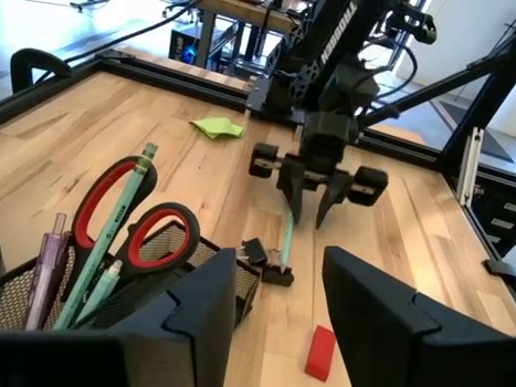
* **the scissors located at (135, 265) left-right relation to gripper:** left
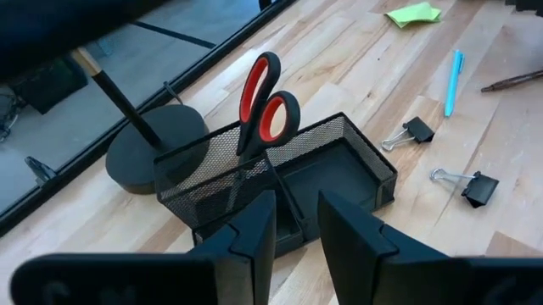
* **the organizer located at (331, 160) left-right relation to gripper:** right
